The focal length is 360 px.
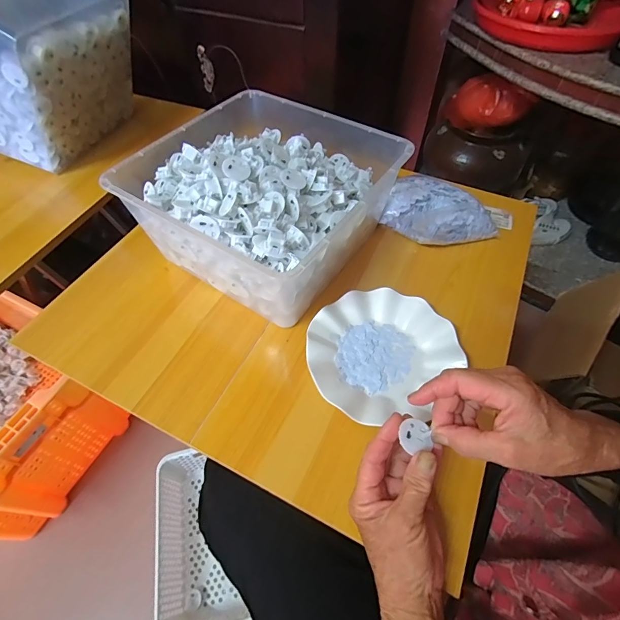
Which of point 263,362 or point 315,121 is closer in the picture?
point 263,362

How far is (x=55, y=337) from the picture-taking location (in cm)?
47.2

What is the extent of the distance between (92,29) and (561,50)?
3.043 ft

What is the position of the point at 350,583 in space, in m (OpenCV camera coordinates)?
(0.040, 0.267, 0.355)

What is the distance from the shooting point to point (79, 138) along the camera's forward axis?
70.6 centimetres

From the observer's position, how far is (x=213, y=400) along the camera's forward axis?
1.414 feet

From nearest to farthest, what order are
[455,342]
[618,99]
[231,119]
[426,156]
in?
[455,342] < [231,119] < [618,99] < [426,156]

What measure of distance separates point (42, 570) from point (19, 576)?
0.048 m

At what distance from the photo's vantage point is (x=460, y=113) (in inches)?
40.94

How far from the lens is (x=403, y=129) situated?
1.233 metres

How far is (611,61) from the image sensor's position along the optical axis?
0.757m

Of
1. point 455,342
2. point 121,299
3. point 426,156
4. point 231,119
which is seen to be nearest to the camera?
point 455,342

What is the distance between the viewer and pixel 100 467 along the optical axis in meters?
0.870

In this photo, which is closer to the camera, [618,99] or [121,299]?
[121,299]

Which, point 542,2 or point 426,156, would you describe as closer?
point 542,2

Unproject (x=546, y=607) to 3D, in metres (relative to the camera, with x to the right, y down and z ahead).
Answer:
(0.198, 0.249, 0.304)

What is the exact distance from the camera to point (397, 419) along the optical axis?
0.330 m

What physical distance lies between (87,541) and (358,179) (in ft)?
3.786

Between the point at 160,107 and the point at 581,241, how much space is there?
1318 mm

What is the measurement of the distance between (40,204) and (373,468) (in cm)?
77.4

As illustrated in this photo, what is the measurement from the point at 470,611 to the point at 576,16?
1141mm

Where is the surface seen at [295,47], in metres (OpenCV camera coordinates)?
(-0.028, -0.509, 0.706)

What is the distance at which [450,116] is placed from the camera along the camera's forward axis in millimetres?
1079
